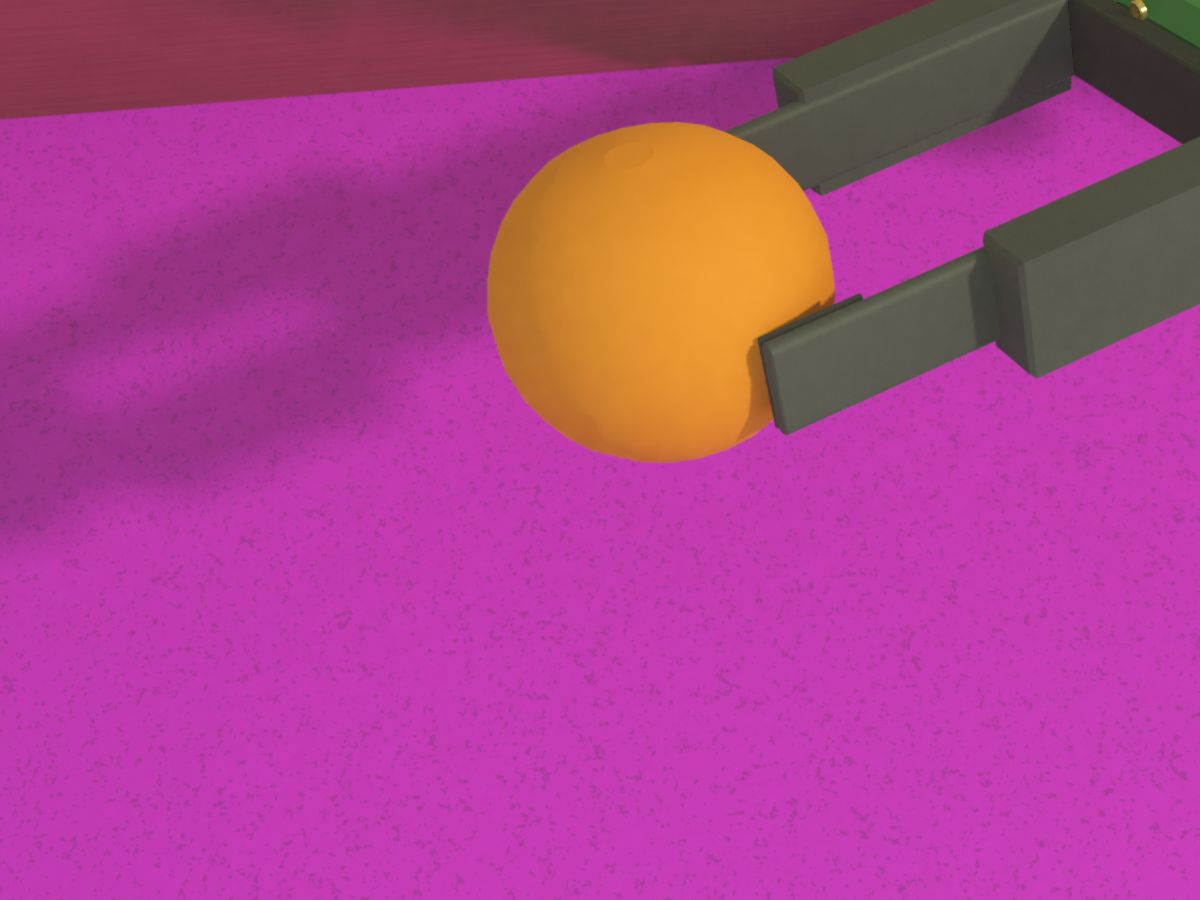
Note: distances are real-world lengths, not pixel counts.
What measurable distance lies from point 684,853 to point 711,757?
0.031 m

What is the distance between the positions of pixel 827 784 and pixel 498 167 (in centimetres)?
25.2

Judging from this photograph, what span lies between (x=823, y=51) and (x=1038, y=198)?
11.32 inches

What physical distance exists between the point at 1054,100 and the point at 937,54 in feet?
1.010

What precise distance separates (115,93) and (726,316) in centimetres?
42.4

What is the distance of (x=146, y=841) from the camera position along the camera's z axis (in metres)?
0.656

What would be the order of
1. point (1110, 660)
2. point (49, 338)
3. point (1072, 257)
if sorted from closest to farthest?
point (1072, 257) → point (1110, 660) → point (49, 338)

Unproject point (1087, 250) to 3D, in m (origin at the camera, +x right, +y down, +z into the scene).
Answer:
(0.093, -0.038, 0.423)

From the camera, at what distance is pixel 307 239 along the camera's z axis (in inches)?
30.01

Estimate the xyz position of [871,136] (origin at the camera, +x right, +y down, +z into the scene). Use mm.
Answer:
(61, -71, 500)

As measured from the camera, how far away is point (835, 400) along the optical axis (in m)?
0.431

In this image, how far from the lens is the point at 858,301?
426mm

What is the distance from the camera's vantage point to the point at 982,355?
2.418 feet

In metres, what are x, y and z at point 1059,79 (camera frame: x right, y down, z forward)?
(0.106, -0.086, 0.514)

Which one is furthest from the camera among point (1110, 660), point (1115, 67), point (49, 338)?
point (49, 338)

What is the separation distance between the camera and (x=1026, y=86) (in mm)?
511

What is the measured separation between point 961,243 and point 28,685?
34.1cm

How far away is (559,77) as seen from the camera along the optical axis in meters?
0.796

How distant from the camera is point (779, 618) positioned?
69.0 cm

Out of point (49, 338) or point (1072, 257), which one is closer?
point (1072, 257)

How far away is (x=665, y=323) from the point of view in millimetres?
418

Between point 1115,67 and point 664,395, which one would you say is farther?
point 1115,67

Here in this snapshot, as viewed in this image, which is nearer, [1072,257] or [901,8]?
[1072,257]
